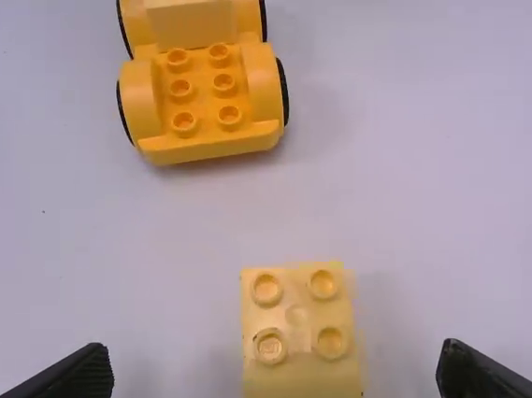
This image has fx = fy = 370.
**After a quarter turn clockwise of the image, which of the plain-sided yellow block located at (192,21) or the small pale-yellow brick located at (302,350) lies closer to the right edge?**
The plain-sided yellow block

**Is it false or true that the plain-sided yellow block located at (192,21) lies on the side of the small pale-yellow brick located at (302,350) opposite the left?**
False

